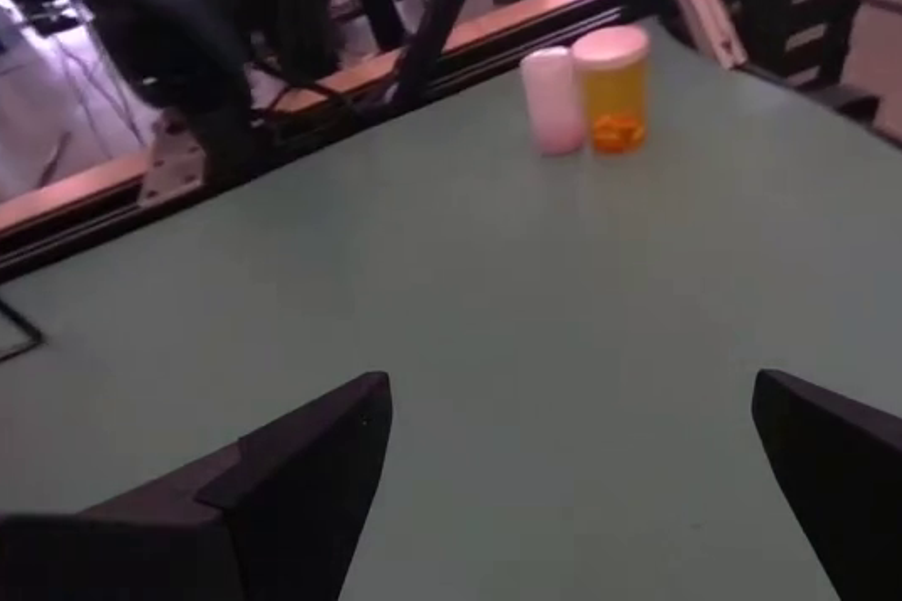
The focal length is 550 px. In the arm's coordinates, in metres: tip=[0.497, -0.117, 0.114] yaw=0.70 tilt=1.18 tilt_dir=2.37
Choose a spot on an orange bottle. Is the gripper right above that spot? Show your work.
Orange bottle: at (613, 91)
Going straight down, the gripper lands at: (632, 595)
Offset right in the picture ≈ 0.031 m, ignoring height (the point only appears left of the landing spot because of the viewpoint)
Offset up in the picture ≈ 0.262 m
Picture right, in the arm's axes = (cos(yaw), sin(yaw)) = (cos(0.70), sin(0.70)) = (0.765, 0.644)
Picture up, in the arm's axes = (-sin(yaw), cos(yaw)) = (-0.644, 0.765)
Move = offset right · picture right + offset up · picture up = 0.031 · (0.765, 0.644) + 0.262 · (-0.644, 0.765) = (-0.145, 0.220) m
Goal = tip + move = (0.497, -0.117) + (-0.145, 0.220) = (0.352, 0.103) m
Distance to move = √((-0.145)² + 0.220²) = 0.263 m
Lined up (within 0.02 m)? 0.263 ≥ 0.02, so no
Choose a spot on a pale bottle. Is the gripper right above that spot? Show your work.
Pale bottle: at (551, 101)
Going straight down, the gripper lands at: (632, 595)
Offset right in the picture ≈ -0.007 m
Offset up in the picture ≈ 0.277 m
Picture right, in the arm's axes = (cos(yaw), sin(yaw)) = (cos(0.70), sin(0.70)) = (0.765, 0.644)
Picture up, in the arm's axes = (-sin(yaw), cos(yaw)) = (-0.644, 0.765)
Move = offset right · picture right + offset up · picture up = -0.007 · (0.765, 0.644) + 0.277 · (-0.644, 0.765) = (-0.184, 0.207) m
Goal = tip + move = (0.497, -0.117) + (-0.184, 0.207) = (0.313, 0.090) m
Distance to move = √((-0.184)² + 0.207²) = 0.277 m
Lined up (within 0.02 m)? 0.277 ≥ 0.02, so no
